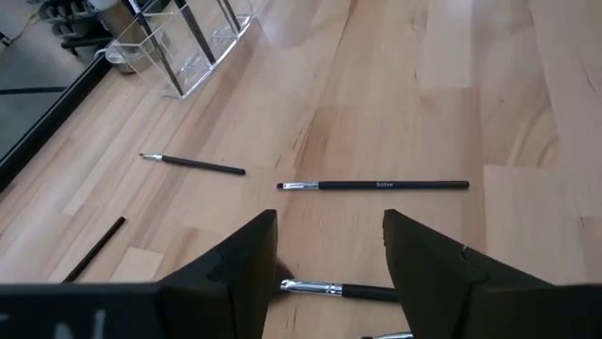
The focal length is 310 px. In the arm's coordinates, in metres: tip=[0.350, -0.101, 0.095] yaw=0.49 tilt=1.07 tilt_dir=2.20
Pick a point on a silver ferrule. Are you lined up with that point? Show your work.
Silver ferrule: pixel (292, 285)
Going straight down, the gripper lands at: (361, 309)
Gap right in the picture ≈ -0.044 m
Gap up in the picture ≈ 0.018 m
Picture right, in the arm's axes = (cos(yaw), sin(yaw)) = (cos(0.49), sin(0.49)) = (0.882, 0.471)
Picture up, in the arm's axes = (-sin(yaw), cos(yaw)) = (-0.471, 0.882)
Move = gap right × picture right + gap up × picture up = -0.044 × (0.882, 0.471) + 0.018 × (-0.471, 0.882) = (-0.047, -0.005) m
New position = tip + move = (0.350, -0.101) + (-0.047, -0.005) = (0.303, -0.106) m
Length of the move = √((-0.047)² + (-0.005)²) = 0.047 m
Lined up (within 0.02 m)? 0.047 ≥ 0.02, so no
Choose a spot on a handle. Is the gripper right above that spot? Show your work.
Handle: pixel (354, 291)
Going straight down, the gripper lands at: (361, 309)
Gap right in the picture ≈ -0.002 m
Gap up in the picture ≈ 0.010 m
Picture right, in the arm's axes = (cos(yaw), sin(yaw)) = (cos(0.49), sin(0.49)) = (0.882, 0.471)
Picture up, in the arm's axes = (-sin(yaw), cos(yaw)) = (-0.471, 0.882)
Move = gap right × picture right + gap up × picture up = -0.002 × (0.882, 0.471) + 0.010 × (-0.471, 0.882) = (-0.006, 0.008) m
New position = tip + move = (0.350, -0.101) + (-0.006, 0.008) = (0.344, -0.093) m
Length of the move = √((-0.006)² + 0.008²) = 0.010 m
Lined up (within 0.02 m)? 0.010 < 0.02, so yes
